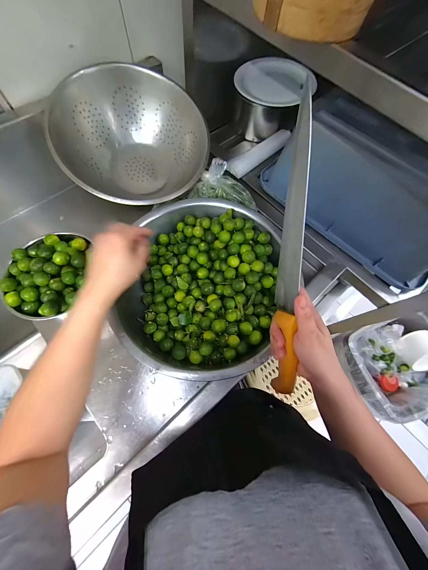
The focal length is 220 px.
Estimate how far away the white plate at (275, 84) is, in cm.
64.2
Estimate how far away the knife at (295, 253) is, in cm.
27.2
